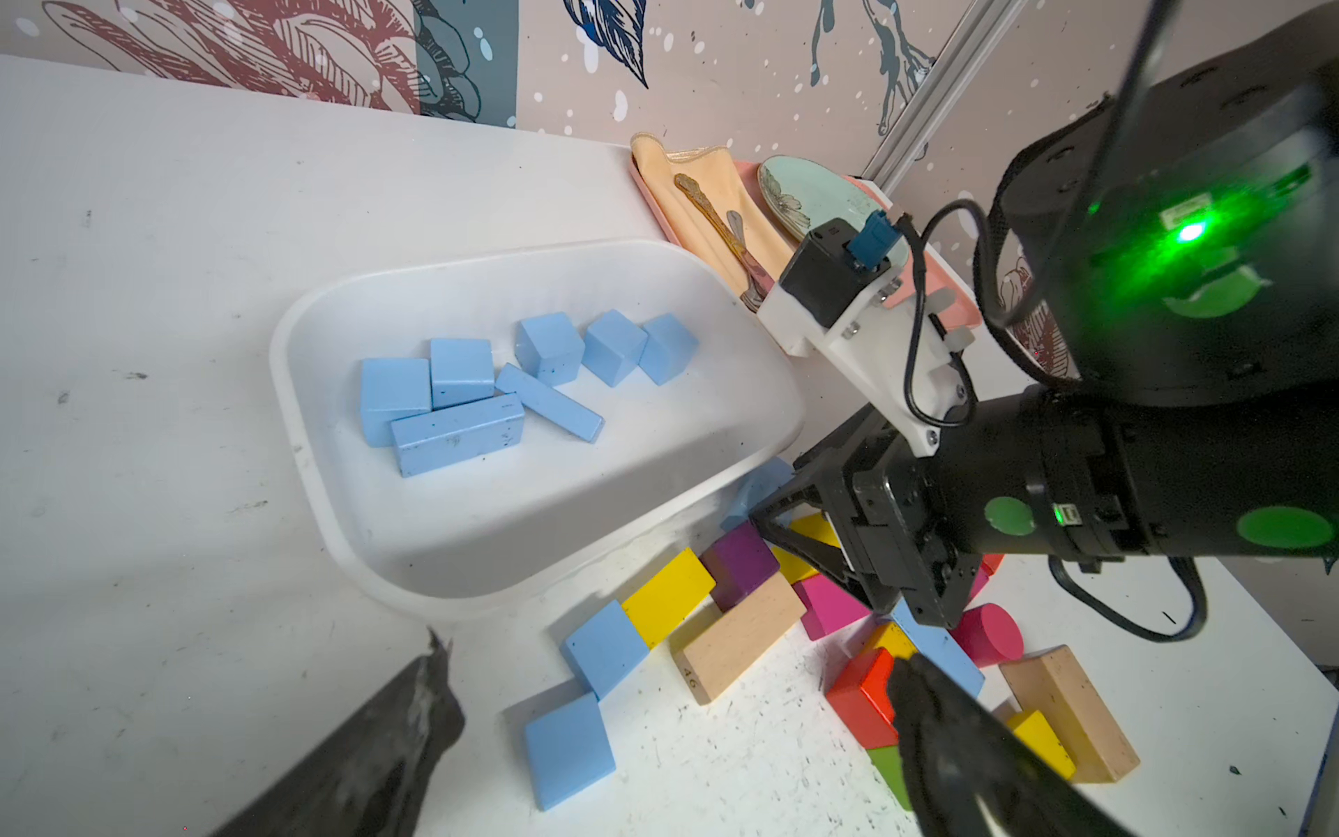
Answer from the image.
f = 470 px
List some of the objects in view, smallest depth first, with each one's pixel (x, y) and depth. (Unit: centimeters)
- blue block: [569, 750], 18.6 cm
- blue block: [604, 650], 21.2 cm
- blue block: [432, 440], 22.3 cm
- natural wooden block: [712, 661], 22.5 cm
- blue block: [392, 390], 22.8 cm
- yellow block: [656, 609], 23.2 cm
- red block: [858, 696], 23.2 cm
- white plastic tray: [478, 537], 23.3 cm
- blue block: [462, 370], 24.8 cm
- blue block: [550, 404], 25.8 cm
- natural wooden block: [1053, 683], 27.2 cm
- blue block: [549, 348], 27.8 cm
- blue block: [614, 345], 29.7 cm
- blue block: [669, 347], 31.5 cm

